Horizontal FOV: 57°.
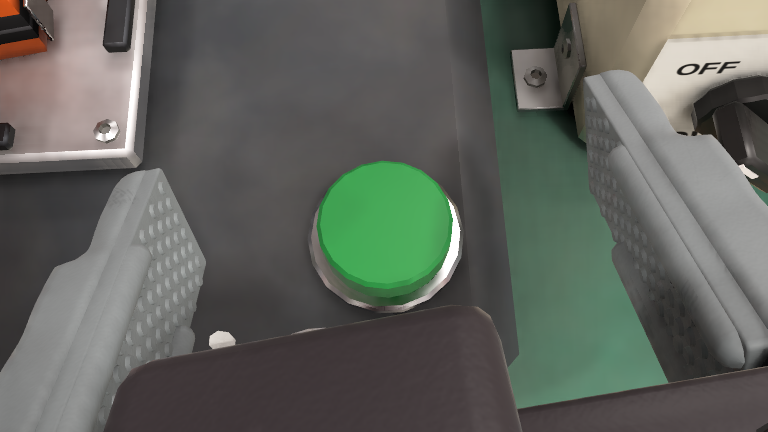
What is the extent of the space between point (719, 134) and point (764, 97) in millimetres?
18

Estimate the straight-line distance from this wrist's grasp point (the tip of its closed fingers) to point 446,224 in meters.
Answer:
0.053

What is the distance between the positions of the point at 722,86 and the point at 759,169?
0.030 metres

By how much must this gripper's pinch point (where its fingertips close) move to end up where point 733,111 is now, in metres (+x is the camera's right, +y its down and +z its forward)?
(0.114, -0.025, 0.073)

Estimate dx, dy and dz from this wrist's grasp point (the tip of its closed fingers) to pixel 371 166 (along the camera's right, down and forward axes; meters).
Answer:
(-0.003, -0.006, 0.056)

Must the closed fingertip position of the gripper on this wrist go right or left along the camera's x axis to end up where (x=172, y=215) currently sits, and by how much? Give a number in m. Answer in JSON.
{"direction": "left", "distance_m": 0.045}

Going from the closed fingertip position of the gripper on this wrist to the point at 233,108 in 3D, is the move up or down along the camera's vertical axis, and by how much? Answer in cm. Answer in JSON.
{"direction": "up", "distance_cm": 2.7}

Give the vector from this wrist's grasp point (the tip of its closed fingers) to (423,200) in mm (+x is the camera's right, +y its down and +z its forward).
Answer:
(13, 4, 51)

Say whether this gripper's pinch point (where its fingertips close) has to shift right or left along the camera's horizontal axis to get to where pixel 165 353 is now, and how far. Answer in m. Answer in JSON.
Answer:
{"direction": "left", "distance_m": 0.041}

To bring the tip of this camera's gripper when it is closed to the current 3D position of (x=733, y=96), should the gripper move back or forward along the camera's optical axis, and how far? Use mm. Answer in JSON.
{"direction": "forward", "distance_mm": 76}

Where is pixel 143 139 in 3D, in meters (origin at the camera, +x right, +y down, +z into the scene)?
(-0.079, -0.025, 0.234)

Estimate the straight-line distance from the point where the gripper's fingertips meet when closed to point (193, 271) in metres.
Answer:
0.047

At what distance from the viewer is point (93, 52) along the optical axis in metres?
0.235

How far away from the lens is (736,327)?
88 millimetres

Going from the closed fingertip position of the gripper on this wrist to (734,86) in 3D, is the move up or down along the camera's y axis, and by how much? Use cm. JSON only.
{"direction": "up", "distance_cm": 3.4}

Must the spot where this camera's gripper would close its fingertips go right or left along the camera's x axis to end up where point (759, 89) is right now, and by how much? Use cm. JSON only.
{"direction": "right", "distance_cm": 12.3}

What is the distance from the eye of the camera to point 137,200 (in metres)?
0.144

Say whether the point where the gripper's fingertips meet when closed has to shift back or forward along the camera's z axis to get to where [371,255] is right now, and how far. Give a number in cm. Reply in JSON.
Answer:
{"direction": "forward", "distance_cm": 4.6}

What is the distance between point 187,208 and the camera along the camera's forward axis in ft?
0.747
